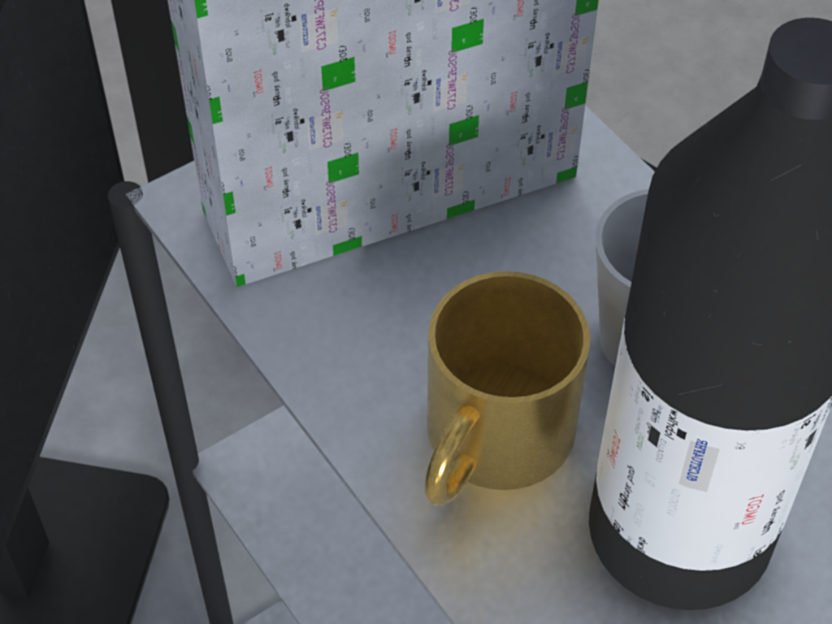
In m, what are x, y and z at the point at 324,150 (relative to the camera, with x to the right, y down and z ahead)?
(-0.045, -0.079, 0.777)

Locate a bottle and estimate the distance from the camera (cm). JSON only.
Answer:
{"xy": [724, 341], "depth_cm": 55.8}

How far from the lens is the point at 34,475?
1417 millimetres

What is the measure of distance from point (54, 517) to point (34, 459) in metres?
0.130

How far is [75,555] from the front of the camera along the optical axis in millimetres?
1369

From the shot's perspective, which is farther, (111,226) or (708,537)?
(111,226)

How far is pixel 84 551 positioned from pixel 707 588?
79.1 cm

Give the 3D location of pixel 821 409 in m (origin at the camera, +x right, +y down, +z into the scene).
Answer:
(0.157, 0.037, 0.609)

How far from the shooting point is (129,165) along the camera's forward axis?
8.995 ft

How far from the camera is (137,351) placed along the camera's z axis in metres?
1.509

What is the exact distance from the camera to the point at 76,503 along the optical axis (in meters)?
1.400

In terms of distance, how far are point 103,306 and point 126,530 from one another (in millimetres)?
257

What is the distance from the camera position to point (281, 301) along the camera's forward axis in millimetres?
828

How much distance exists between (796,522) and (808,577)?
0.029 metres

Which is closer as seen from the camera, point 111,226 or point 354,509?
point 354,509

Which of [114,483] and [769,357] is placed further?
[114,483]

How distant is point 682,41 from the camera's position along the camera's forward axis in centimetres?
292.5

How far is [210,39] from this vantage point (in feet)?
2.266
